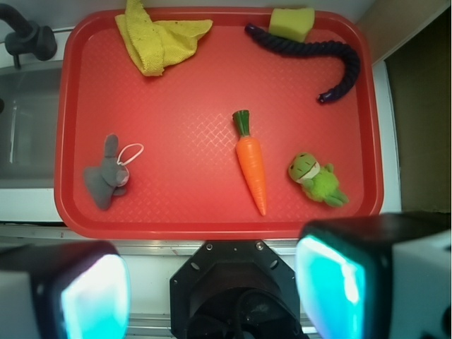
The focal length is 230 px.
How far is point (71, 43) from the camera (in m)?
0.30
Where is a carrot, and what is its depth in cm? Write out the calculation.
Pixel: (251, 161)
Edges: (238, 111), (264, 215)
Size in the image = sqrt((264 - 238)**2 + (215 - 111)**2) = 107 px
Physical size ~ 13.2 cm
Distance = focal length * physical size / size in the image = 230 * 13.2 / 107 = 28.4 cm
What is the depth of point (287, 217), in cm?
29.1
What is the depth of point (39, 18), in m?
0.30
